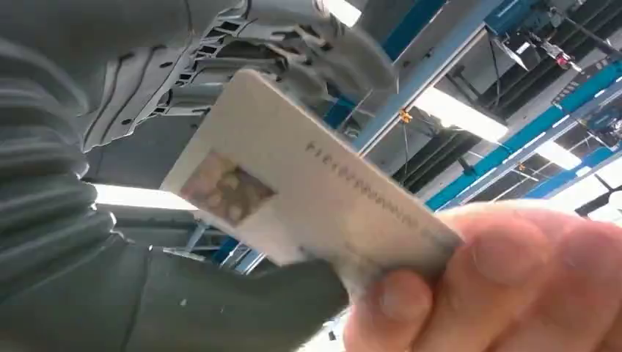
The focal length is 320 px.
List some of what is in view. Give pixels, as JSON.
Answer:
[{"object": "card", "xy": [308, 198]}]

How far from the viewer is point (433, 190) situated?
12.576 feet
